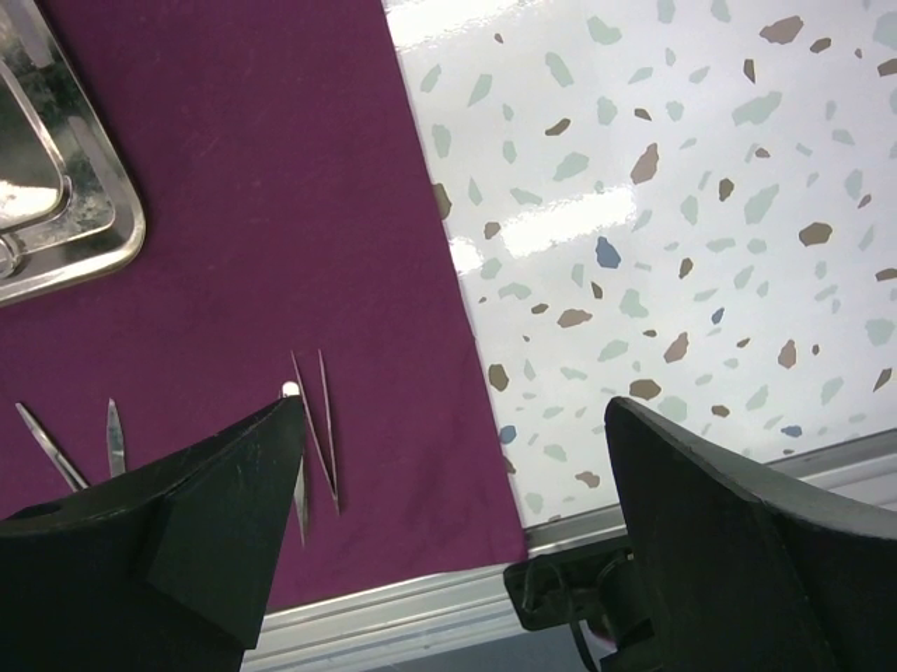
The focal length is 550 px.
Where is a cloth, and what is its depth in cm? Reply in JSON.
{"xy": [257, 118], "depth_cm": 28.7}
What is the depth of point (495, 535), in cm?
41.4
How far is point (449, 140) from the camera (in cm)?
29.6
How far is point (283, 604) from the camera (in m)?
0.442
